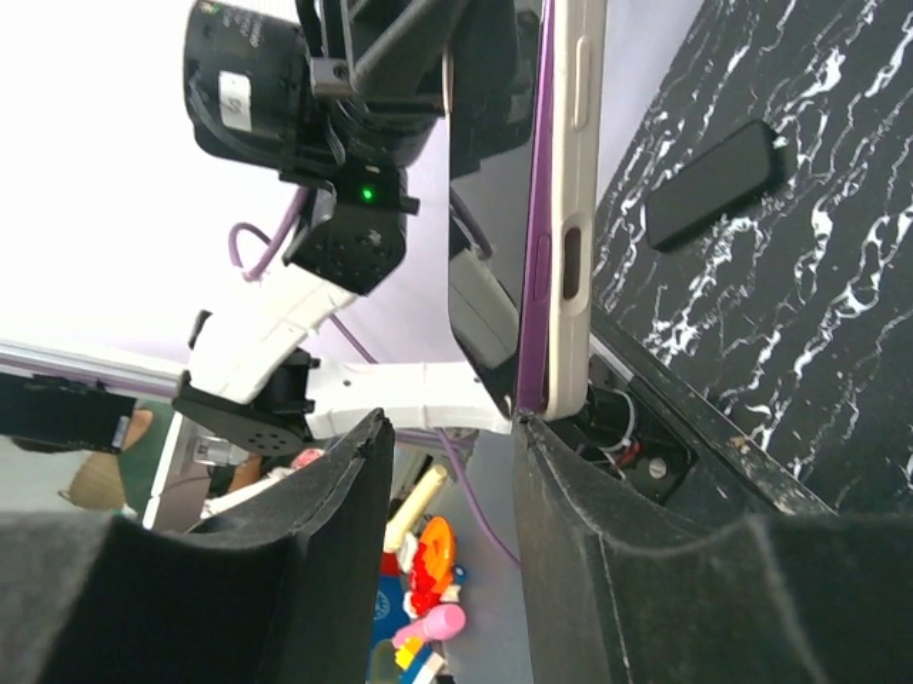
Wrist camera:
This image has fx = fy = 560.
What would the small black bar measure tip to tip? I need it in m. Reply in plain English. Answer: My estimate is 0.157 m.
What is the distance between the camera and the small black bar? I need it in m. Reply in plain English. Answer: It's roughly 0.553 m from the lens.
